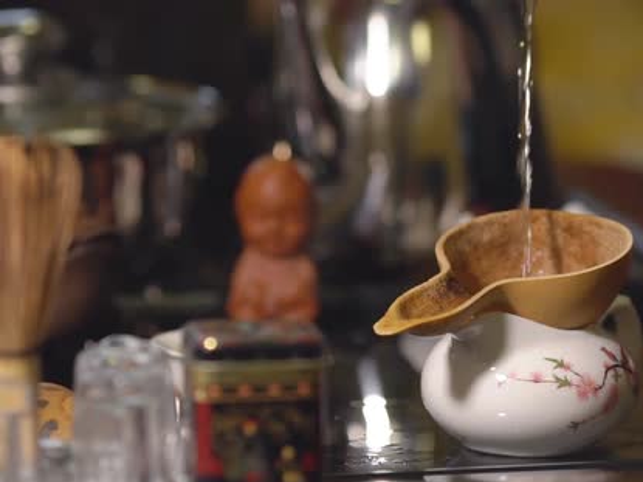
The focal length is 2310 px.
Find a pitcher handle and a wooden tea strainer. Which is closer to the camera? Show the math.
Pitcher handle: pixel (623, 326), depth ≈ 99.6 cm
Wooden tea strainer: pixel (499, 284), depth ≈ 89.8 cm
Compare the depths: 89.8 < 99.6
Answer: wooden tea strainer
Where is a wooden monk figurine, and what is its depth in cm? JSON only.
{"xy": [275, 244], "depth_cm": 110.2}
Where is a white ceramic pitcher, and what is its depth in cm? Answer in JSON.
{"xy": [533, 382], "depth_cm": 90.9}
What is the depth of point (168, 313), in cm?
120.9
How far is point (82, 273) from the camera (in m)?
1.091
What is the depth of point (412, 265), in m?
1.334
